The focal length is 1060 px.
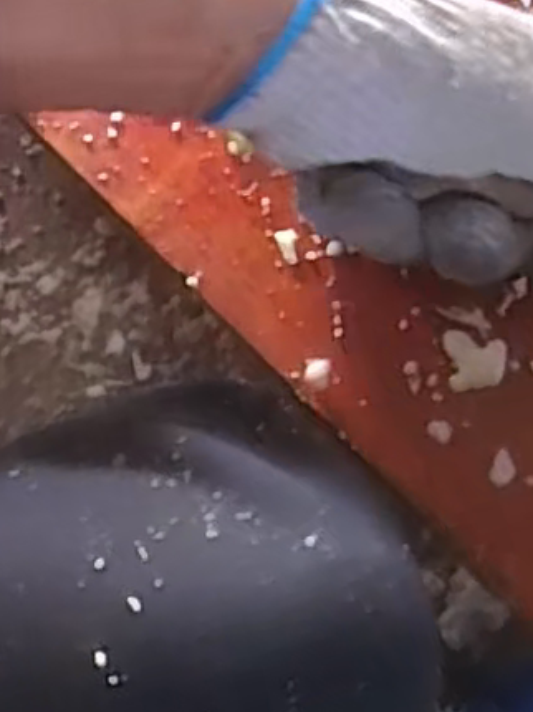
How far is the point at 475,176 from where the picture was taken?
29.5 cm

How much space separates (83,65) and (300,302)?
0.106 m

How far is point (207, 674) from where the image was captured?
0.722ft

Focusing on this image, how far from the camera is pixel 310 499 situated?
259mm

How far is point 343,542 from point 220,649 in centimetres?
4.1

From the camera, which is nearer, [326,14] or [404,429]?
[326,14]

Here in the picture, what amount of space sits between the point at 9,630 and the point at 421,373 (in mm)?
159

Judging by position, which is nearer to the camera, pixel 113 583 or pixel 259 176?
pixel 113 583

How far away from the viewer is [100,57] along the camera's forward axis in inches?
10.89

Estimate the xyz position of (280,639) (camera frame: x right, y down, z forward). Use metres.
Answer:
(0.003, 0.057, 0.224)

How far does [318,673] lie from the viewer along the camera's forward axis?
22.5 centimetres

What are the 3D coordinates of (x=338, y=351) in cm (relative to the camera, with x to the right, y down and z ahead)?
(2.2, -0.2, 33.7)

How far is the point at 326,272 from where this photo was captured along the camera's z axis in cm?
34.3

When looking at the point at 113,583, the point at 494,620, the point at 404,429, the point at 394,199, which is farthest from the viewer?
the point at 494,620

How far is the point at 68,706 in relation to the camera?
0.718ft

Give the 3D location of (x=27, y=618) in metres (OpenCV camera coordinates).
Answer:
(-0.049, 0.054, 0.224)

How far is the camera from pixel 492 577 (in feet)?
1.075

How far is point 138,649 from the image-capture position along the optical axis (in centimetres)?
22.0

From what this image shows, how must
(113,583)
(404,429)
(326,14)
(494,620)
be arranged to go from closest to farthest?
(113,583), (326,14), (404,429), (494,620)

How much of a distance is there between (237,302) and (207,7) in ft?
0.336

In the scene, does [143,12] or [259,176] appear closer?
[143,12]

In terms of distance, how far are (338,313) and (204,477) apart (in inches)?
3.84

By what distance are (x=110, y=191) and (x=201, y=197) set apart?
0.099 feet
